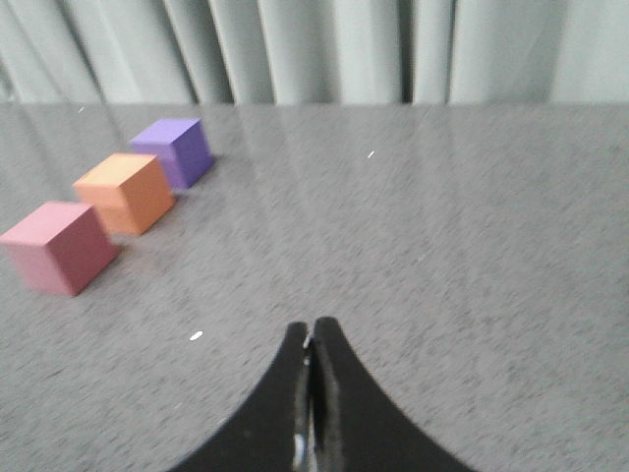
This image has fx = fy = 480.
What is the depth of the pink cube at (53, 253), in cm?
41.9
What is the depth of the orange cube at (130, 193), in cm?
51.6
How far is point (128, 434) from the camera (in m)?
0.310
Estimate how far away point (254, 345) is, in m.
0.351
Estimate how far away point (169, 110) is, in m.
0.792
